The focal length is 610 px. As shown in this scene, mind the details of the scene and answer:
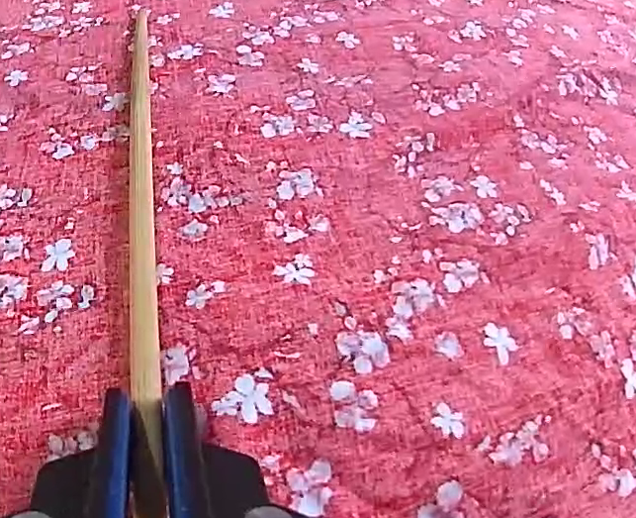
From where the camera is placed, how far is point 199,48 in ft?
0.735

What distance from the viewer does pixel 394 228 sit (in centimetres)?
17.2

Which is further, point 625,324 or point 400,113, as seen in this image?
point 400,113

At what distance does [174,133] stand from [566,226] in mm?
129

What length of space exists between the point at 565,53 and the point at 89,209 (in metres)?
0.228

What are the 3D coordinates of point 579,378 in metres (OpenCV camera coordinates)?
(0.068, 0.029, 0.145)

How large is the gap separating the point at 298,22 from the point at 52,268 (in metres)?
0.154

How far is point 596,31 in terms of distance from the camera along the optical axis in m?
0.292

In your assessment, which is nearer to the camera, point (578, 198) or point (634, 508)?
point (634, 508)

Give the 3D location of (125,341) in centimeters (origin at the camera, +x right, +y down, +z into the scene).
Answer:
(-4.5, 1.9, 13.7)

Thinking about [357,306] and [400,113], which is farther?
[400,113]

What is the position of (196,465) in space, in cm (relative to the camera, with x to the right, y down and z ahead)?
(-1.7, 3.1, 8.7)

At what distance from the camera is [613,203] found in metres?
0.195

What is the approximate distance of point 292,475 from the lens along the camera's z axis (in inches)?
4.78

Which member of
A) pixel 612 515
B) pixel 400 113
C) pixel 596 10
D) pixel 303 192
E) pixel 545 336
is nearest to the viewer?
pixel 612 515

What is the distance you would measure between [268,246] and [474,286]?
5.7 cm

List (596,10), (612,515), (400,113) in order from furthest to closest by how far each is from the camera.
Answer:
(596,10)
(400,113)
(612,515)

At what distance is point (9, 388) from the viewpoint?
12.3cm

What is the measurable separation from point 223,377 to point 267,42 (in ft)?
0.489

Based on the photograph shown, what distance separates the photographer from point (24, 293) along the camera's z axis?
141mm

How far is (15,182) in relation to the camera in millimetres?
166

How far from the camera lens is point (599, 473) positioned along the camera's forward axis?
0.425ft

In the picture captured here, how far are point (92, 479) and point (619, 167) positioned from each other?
20.7 cm
